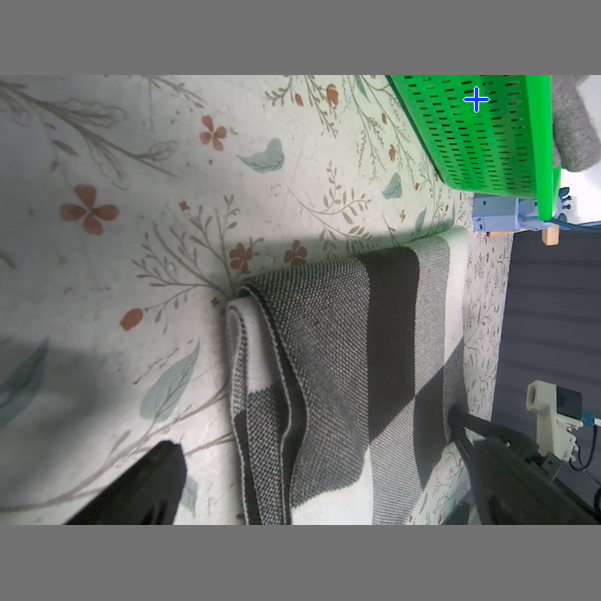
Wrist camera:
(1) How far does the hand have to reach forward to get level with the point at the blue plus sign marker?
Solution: 16.4 cm
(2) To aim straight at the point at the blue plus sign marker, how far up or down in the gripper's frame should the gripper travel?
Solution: up: 10.0 cm
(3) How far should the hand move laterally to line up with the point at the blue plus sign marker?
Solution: right: 9.9 cm
